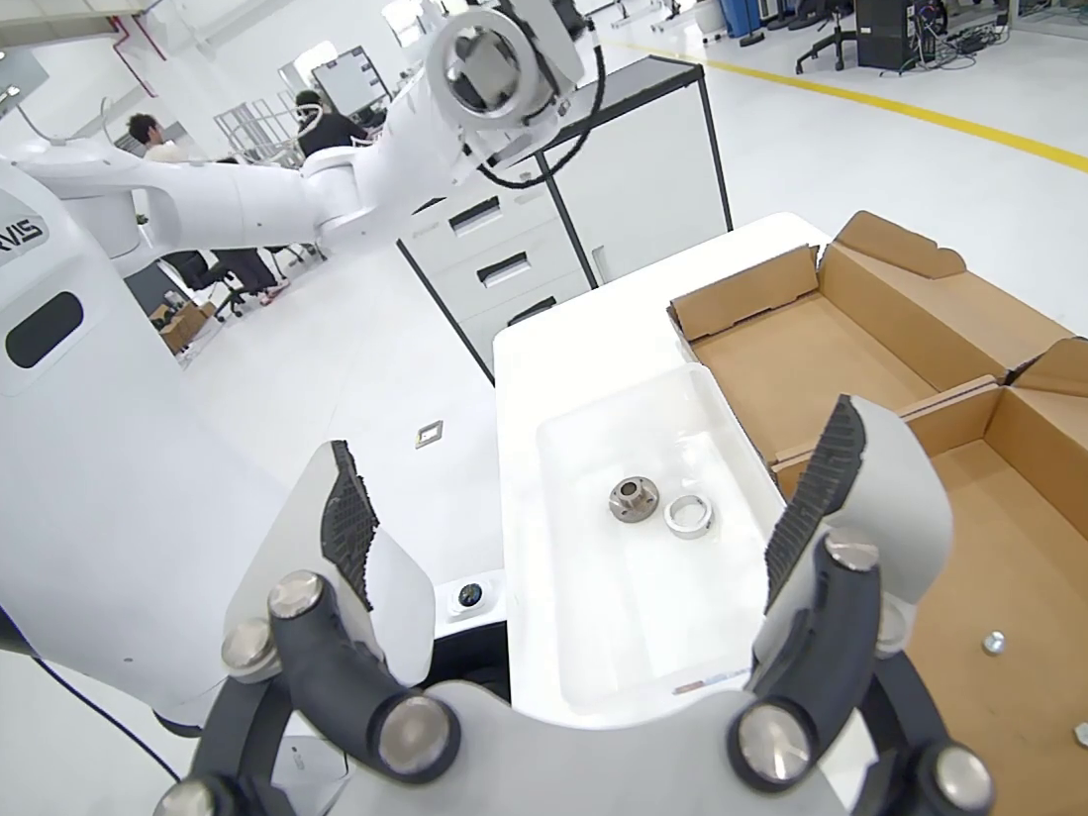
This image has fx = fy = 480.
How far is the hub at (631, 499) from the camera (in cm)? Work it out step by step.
True size ≈ 5.5 cm
Endpoints: (609, 505), (658, 493)
Size in the image = √((658 − 609)² + (505 − 493)²) = 50 px
Distance from the camera = focal length × true size / size in the image = 480 × 5.5 / 50 = 52.8 cm
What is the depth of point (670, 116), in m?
0.981
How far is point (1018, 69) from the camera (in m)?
2.356
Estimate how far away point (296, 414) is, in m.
2.566
